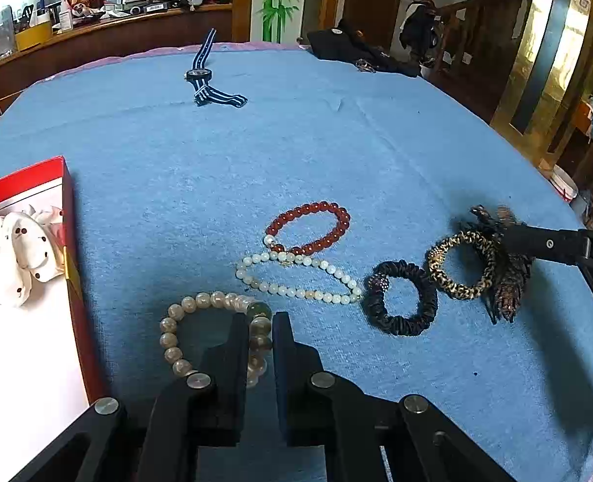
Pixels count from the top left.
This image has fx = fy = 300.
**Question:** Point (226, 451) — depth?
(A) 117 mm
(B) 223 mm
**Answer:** A

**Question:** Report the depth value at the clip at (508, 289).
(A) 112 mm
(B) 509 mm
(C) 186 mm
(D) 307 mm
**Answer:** C

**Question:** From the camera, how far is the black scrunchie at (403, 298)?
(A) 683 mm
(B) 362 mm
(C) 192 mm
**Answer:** C

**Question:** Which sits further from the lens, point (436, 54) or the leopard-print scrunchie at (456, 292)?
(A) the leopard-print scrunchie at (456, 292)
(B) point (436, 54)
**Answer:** B

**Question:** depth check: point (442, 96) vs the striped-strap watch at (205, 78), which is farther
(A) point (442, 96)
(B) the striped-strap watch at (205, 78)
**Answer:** A

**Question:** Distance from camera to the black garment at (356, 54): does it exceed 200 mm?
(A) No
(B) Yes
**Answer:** B

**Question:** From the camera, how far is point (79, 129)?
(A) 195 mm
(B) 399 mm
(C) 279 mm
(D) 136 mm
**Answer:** C

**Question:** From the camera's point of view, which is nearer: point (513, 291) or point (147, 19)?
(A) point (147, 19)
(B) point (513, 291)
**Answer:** B

